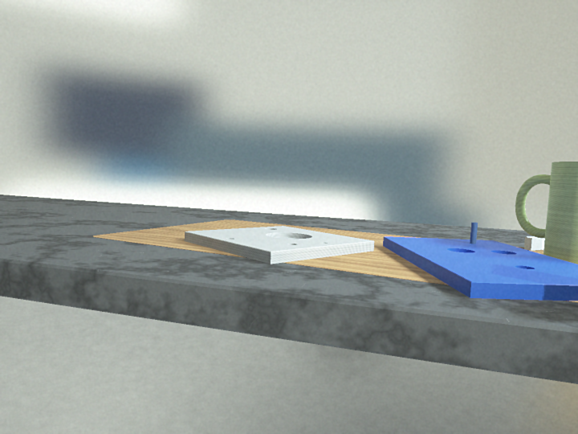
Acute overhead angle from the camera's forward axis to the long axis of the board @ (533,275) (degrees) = 3
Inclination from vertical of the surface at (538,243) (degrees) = 0
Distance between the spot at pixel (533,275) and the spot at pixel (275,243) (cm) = 20.9
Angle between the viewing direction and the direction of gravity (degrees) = 85
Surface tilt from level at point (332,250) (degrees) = 89
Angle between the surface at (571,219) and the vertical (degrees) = 0
